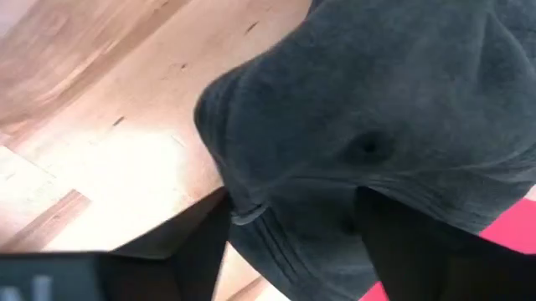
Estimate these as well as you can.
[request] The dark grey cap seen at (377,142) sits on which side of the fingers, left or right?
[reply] right
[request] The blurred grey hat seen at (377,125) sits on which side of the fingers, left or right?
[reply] right
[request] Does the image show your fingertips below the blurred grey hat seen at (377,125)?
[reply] yes
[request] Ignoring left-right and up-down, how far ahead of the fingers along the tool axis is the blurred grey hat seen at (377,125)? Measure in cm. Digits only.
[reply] 1.6
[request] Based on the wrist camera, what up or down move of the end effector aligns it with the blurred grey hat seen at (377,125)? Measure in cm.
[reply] up: 2.7
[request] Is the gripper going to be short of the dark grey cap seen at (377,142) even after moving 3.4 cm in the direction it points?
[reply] no
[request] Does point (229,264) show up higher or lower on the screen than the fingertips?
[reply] lower
